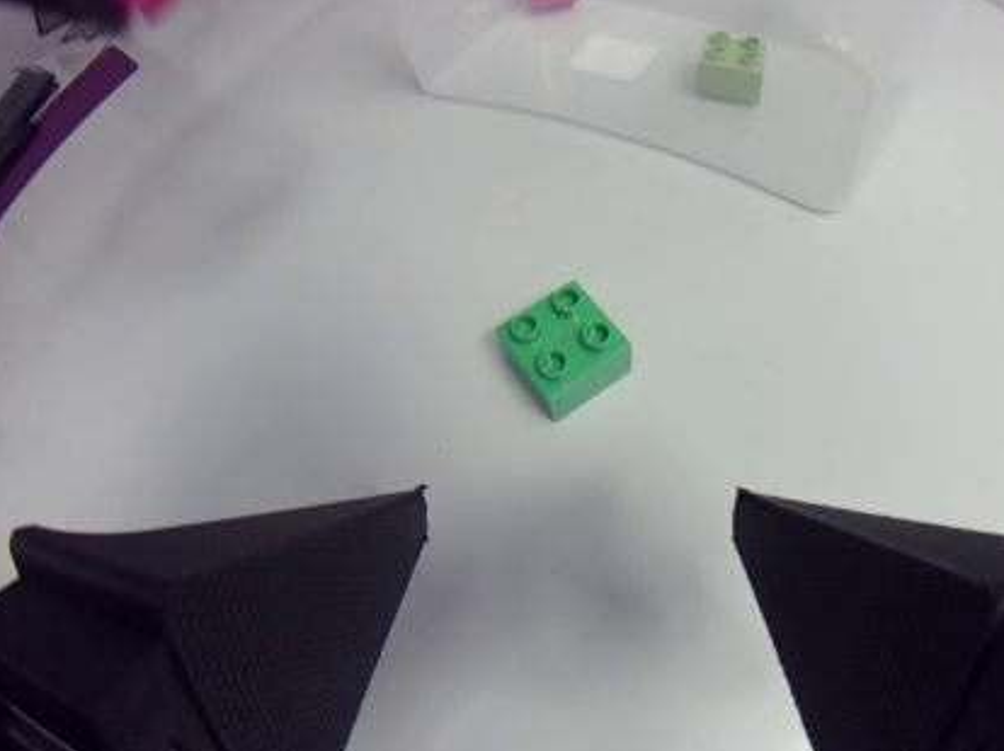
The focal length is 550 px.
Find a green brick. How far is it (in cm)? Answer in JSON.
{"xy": [563, 340], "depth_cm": 17.1}
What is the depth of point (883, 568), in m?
0.06
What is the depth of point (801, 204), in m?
0.21
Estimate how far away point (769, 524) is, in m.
0.10
